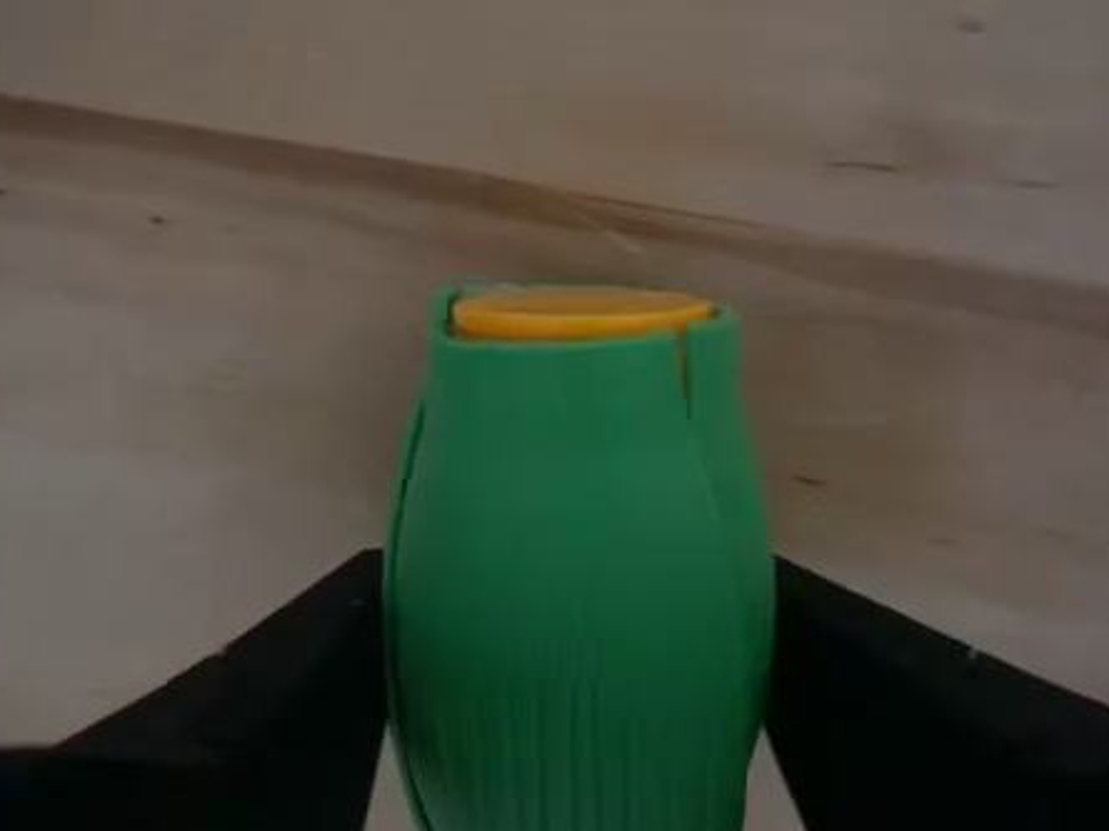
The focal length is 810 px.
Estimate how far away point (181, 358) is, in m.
0.116
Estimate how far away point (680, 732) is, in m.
0.085
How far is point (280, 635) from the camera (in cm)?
7.8
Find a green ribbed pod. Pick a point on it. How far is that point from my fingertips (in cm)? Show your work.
Where the fingertips would meet: pixel (568, 598), depth ≈ 11.0 cm
Green ribbed pod: pixel (575, 575), depth ≈ 8.2 cm
Ahead = object depth − fingertip depth = 8.2 − 11.0 = -2.8 cm
Right of the fingertips ≈ -0.2 cm
Down from the fingertips ≈ -0.7 cm
Distance = √(ahead² + right² + down²) = √((-2.8)² + (-0.2)² + (-0.7)²) = 2.9 cm
